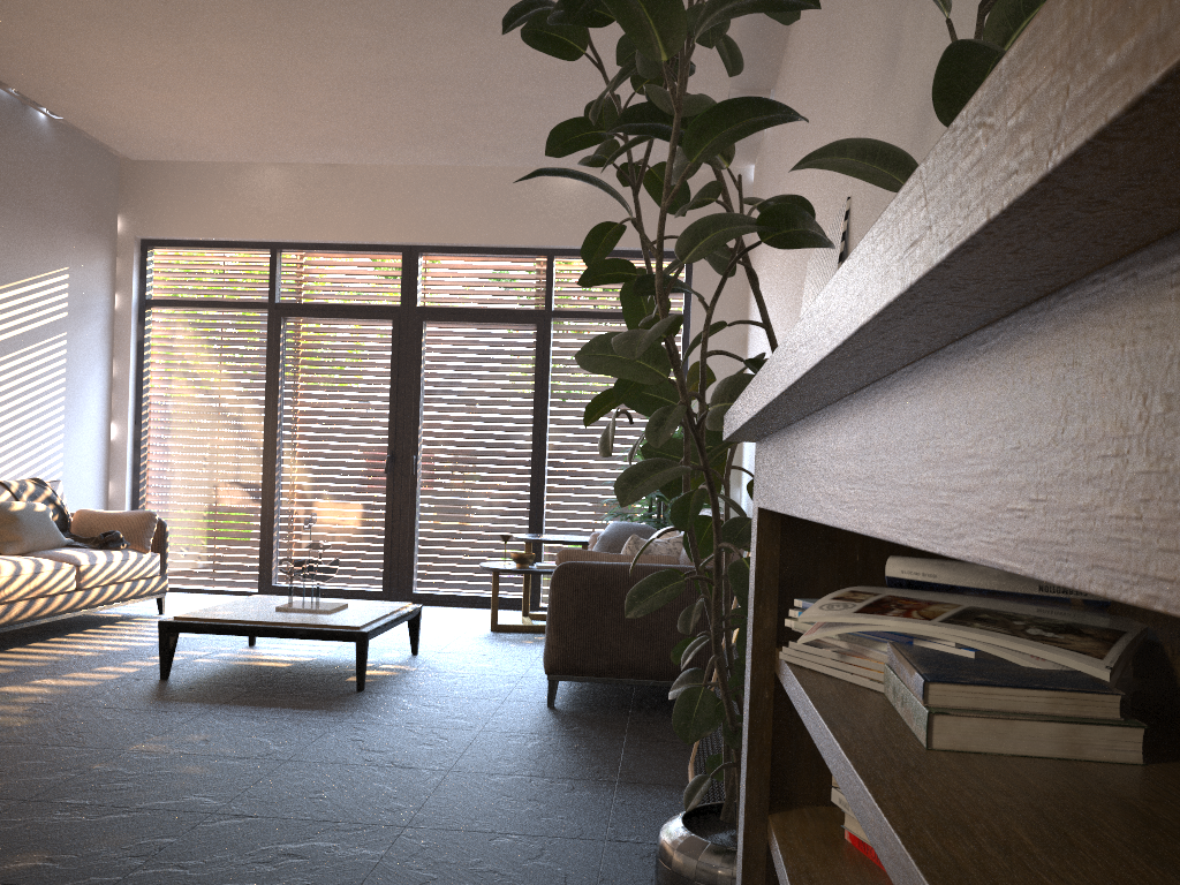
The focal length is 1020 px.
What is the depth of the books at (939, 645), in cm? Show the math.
Endpoints: (801, 637), (1081, 669)
Actual size ≈ 33.5 cm
Apparent size = √((1081 - 801)² + (669 - 637)²) = 282 px
Distance = focal length · actual size / apparent size = 1020 · 33.5 / 282 = 121.2 cm
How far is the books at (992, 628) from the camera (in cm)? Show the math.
Endpoints: (825, 595), (1134, 648)
Actual size ≈ 35.1 cm
Apparent size = √((1134 - 825)² + (648 - 595)²) = 314 px
Distance = focal length · actual size / apparent size = 1020 · 35.1 / 314 = 114.0 cm
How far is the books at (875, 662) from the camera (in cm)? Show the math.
Endpoints: (784, 655), (1129, 668)
Actual size ≈ 39.7 cm
Apparent size = √((1129 - 784)² + (668 - 655)²) = 345 px
Distance = focal length · actual size / apparent size = 1020 · 39.7 / 345 = 117.4 cm
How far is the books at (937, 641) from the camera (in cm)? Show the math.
Endpoints: (784, 621), (1053, 662)
Actual size ≈ 32.0 cm
Apparent size = √((1053 - 784)² + (662 - 621)²) = 272 px
Distance = focal length · actual size / apparent size = 1020 · 32.0 / 272 = 120.0 cm
